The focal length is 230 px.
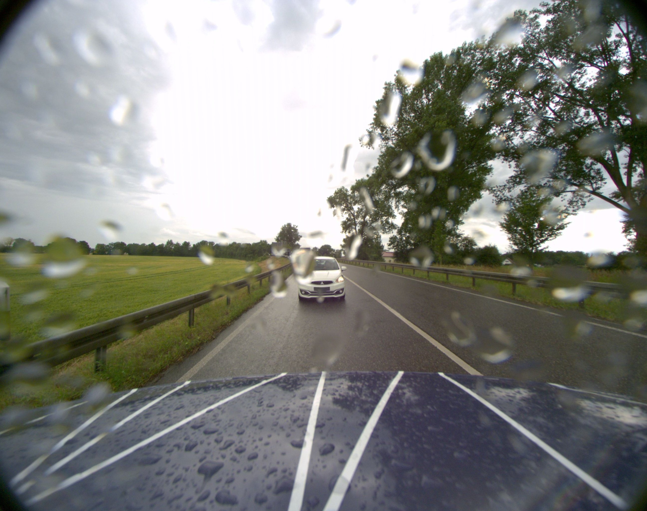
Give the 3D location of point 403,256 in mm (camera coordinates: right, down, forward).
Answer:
(21111, -504, 61263)

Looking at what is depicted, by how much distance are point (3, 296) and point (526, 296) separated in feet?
96.0

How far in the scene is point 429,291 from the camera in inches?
387

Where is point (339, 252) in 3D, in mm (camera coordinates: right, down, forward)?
(4801, -1717, 72651)

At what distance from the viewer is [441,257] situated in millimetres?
31538

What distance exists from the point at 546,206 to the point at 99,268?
63.8 metres

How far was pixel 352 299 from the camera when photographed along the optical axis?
8382 millimetres

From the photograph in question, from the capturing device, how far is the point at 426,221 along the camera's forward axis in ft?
115

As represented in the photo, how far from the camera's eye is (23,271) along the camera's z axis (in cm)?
3395

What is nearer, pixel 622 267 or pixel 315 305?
pixel 315 305

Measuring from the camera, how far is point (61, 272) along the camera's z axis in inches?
1313

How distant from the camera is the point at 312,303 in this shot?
7724 millimetres

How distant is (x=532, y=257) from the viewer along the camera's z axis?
611 inches

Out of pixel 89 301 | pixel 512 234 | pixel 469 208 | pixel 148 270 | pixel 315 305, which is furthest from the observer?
pixel 469 208

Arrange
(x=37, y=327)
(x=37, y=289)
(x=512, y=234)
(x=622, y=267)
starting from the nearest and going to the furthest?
(x=37, y=327)
(x=512, y=234)
(x=37, y=289)
(x=622, y=267)

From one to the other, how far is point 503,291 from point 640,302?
5.01m

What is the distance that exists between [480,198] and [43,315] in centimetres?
6938

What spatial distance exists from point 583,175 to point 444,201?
42.2 ft

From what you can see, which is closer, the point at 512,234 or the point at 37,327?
the point at 37,327

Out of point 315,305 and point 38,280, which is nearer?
point 315,305

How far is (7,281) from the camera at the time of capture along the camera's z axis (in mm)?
22844

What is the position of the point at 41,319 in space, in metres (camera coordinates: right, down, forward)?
(-12.53, 2.74, 10.06)

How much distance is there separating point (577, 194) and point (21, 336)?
42.7 metres
